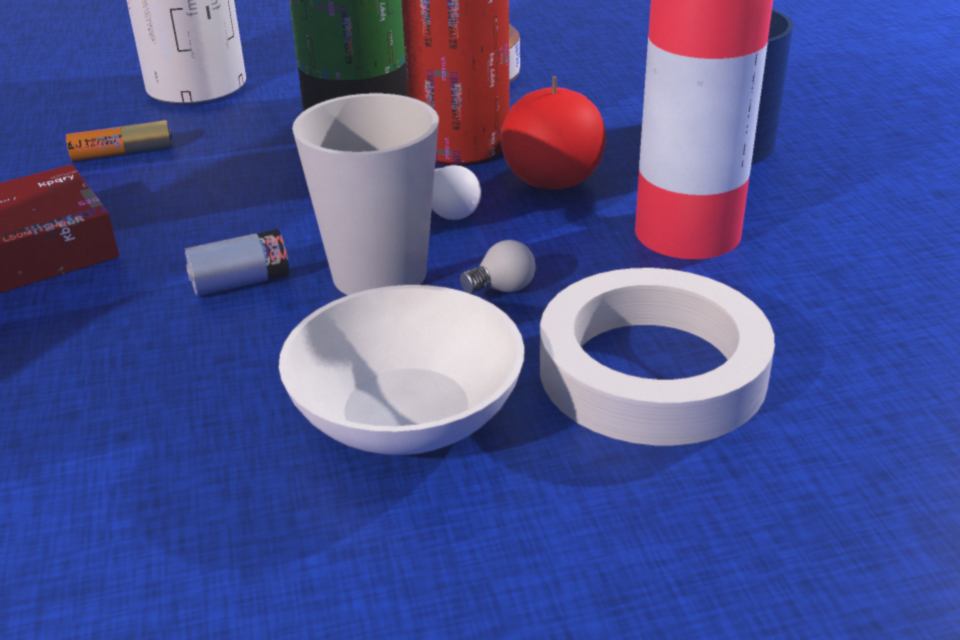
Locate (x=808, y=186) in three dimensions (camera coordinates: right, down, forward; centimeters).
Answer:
(20.2, -8.2, 65.4)

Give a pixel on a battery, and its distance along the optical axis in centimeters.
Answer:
[119, 140], 70.1 centimeters

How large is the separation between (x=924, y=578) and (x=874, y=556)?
0.062 feet

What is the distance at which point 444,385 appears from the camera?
1.621ft

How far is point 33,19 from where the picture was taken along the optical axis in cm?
94.3

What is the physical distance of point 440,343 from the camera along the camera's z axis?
50.7cm

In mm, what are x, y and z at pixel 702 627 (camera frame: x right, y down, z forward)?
(80, 110, 382)

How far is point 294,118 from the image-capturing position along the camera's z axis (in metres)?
0.755

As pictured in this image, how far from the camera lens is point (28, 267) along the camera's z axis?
1.891 ft

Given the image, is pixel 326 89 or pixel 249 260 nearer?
pixel 249 260

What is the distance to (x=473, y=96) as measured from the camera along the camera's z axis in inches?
25.90

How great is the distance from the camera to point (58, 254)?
582 millimetres

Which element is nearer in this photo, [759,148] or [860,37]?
[759,148]

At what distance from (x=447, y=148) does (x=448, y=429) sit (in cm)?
29.2

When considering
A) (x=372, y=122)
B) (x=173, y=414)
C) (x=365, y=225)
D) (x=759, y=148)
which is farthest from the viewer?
(x=759, y=148)

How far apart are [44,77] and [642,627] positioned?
669 millimetres

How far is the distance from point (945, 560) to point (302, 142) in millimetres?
335

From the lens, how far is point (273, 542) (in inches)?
16.58
